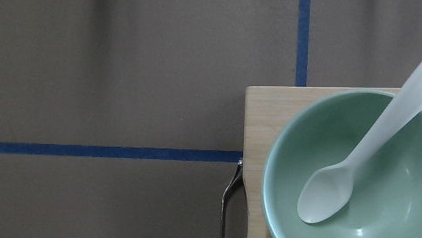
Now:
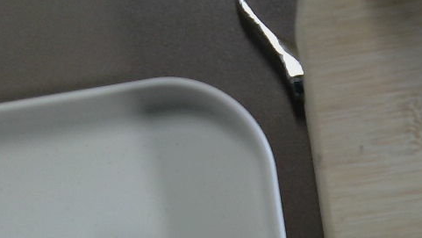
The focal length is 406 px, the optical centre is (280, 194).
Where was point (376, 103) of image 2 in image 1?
out of view
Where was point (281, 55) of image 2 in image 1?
out of view
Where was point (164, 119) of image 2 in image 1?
out of view
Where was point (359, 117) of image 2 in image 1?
out of view
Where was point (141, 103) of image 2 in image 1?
out of view
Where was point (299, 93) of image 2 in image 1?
out of view
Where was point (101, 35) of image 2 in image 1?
out of view
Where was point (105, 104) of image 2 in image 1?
out of view
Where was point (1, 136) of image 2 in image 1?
out of view
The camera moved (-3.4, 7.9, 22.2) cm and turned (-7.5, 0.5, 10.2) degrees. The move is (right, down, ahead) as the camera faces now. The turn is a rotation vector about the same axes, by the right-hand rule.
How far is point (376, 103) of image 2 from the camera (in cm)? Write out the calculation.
In image 1: out of view, so can't triangulate
Depth by eye ≈ 12.9 cm
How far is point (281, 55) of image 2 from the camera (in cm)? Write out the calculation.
In image 1: out of view, so can't triangulate
Depth by eye ≈ 13.6 cm
